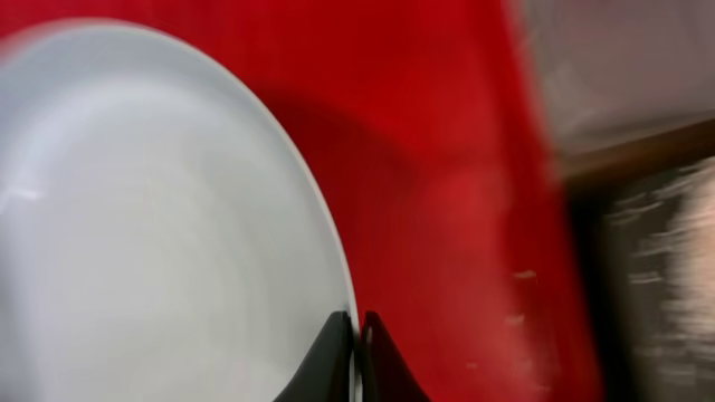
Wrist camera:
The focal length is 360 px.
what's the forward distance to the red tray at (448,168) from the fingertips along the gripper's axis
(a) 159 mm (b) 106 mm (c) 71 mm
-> b
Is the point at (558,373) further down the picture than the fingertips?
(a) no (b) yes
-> b
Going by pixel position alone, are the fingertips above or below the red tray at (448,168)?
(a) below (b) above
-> a
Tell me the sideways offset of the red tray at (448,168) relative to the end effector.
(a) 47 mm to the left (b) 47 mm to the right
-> b
